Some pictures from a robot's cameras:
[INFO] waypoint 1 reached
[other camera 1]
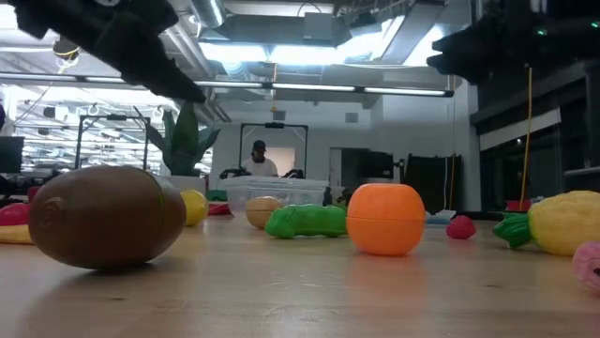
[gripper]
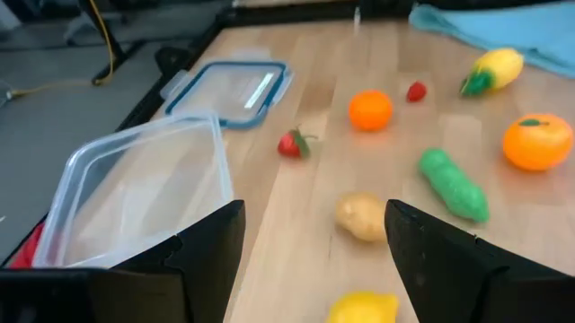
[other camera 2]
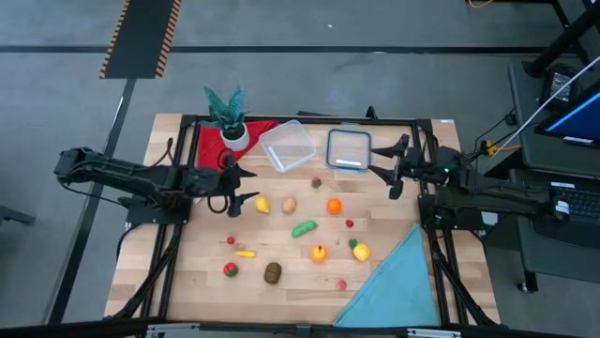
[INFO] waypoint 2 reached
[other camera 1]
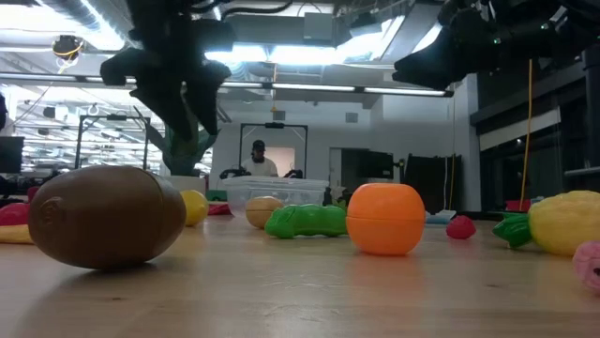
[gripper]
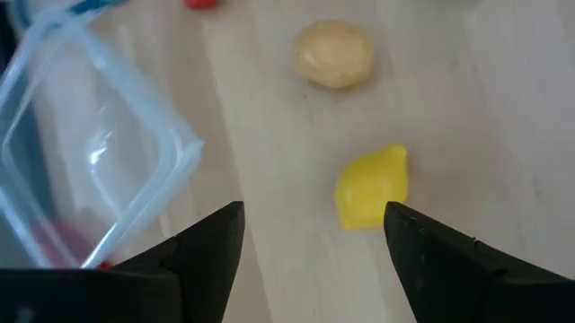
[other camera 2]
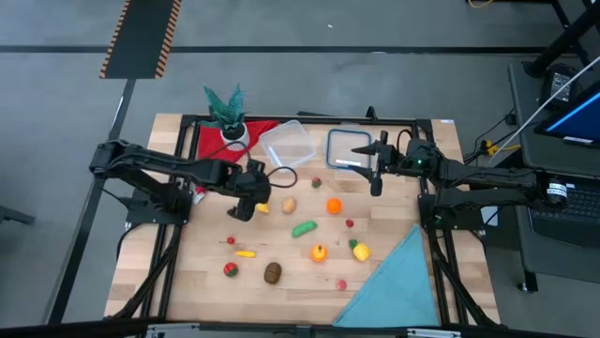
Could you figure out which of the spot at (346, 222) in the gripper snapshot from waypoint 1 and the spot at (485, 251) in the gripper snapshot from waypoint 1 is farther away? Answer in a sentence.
Looking at the spot at (346, 222) in the gripper snapshot from waypoint 1 and the spot at (485, 251) in the gripper snapshot from waypoint 1, the one further back is the spot at (346, 222) in the gripper snapshot from waypoint 1.
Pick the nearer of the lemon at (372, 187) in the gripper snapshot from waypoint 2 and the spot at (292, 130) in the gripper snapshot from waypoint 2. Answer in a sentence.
Measured from the camera, the closer of the lemon at (372, 187) in the gripper snapshot from waypoint 2 and the spot at (292, 130) in the gripper snapshot from waypoint 2 is the lemon at (372, 187) in the gripper snapshot from waypoint 2.
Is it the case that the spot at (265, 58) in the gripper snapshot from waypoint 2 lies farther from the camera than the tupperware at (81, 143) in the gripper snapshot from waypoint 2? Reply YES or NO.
NO
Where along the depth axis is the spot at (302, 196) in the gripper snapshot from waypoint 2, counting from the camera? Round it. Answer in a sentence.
The camera is separated from the spot at (302, 196) in the gripper snapshot from waypoint 2 by 9 in.
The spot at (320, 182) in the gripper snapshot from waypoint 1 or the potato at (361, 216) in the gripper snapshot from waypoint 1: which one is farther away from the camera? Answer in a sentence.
Comparing the potato at (361, 216) in the gripper snapshot from waypoint 1 and the spot at (320, 182) in the gripper snapshot from waypoint 1, the more distant object is the spot at (320, 182) in the gripper snapshot from waypoint 1.
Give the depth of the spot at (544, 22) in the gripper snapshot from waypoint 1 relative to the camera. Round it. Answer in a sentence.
The estimated depth of the spot at (544, 22) in the gripper snapshot from waypoint 1 from the camera is 18 in.
